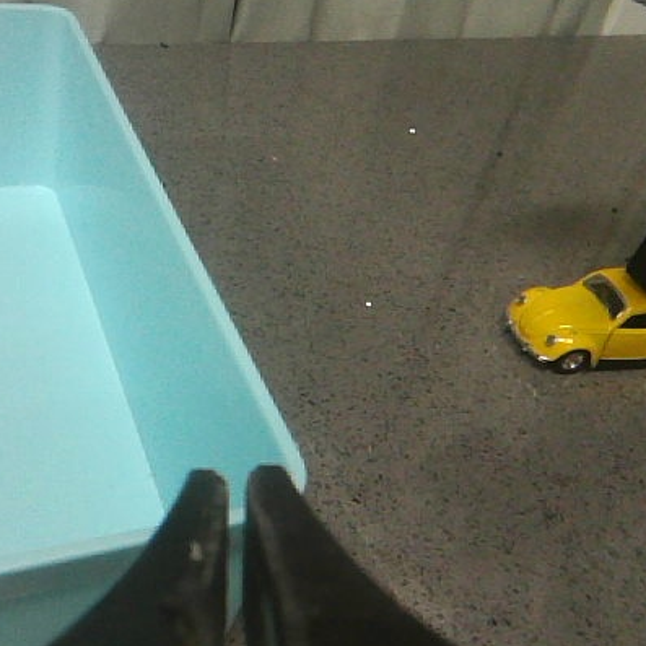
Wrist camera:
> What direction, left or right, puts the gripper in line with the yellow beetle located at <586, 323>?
Confirmed: right.
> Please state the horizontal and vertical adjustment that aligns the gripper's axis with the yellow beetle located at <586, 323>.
Move the gripper 182 millimetres to the right and 65 millimetres down.
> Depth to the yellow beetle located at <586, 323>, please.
About 408 millimetres.
